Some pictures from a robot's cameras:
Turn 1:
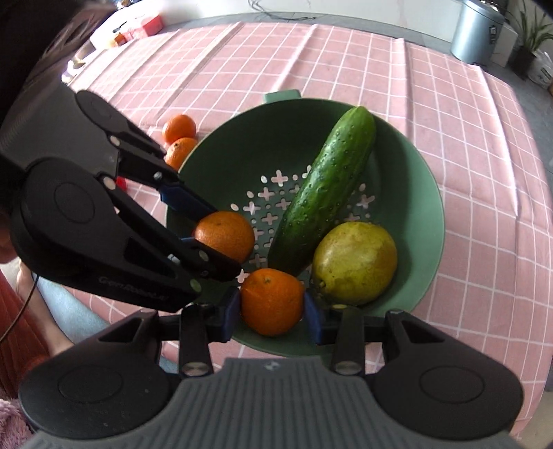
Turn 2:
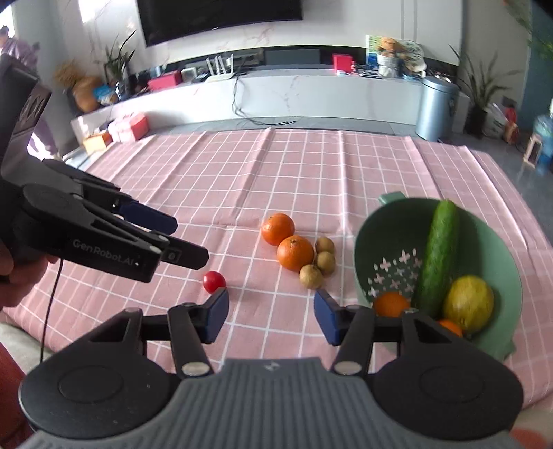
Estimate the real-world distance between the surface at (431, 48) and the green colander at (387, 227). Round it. 75 inches
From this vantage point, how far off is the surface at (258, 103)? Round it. 63 inches
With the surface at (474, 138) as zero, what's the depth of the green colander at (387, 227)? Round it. -44 inches
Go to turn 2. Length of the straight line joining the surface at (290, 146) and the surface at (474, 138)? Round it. 69 inches
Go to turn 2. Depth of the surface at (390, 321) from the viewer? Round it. 3 inches
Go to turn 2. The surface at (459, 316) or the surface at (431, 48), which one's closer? the surface at (459, 316)
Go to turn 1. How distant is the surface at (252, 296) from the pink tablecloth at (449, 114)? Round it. 14 inches
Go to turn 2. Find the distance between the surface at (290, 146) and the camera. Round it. 21 inches
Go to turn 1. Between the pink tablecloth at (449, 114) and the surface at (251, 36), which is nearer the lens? the pink tablecloth at (449, 114)
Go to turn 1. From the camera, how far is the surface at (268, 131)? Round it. 9 inches
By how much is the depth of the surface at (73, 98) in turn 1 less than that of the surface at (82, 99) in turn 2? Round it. 61 inches
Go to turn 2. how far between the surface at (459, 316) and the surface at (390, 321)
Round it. 7 inches
